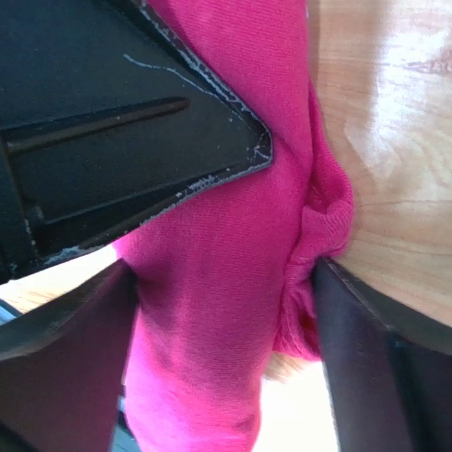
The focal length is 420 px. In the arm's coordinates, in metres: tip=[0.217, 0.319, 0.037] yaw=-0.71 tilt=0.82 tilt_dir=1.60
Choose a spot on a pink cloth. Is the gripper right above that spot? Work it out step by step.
Pink cloth: pixel (223, 256)
Spot straight below the gripper: (223, 266)
Offset right in the image ~ 0.010 m
Offset up in the image ~ 0.011 m
Image right, in the arm's axes = (cos(yaw), sin(yaw)) = (cos(-0.71), sin(-0.71)) = (0.758, -0.652)
Image up, in the arm's axes = (-sin(yaw), cos(yaw)) = (0.652, 0.758)
Move = offset right * image right + offset up * image up = 0.010 * (0.758, -0.652) + 0.011 * (0.652, 0.758) = (0.015, 0.002) m
New position = tip + move = (0.217, 0.319) + (0.015, 0.002) = (0.232, 0.321) m
Distance to move = sqrt(0.015**2 + 0.002**2) = 0.015 m
Lined up (within 0.02 m)? 0.015 < 0.02, so yes
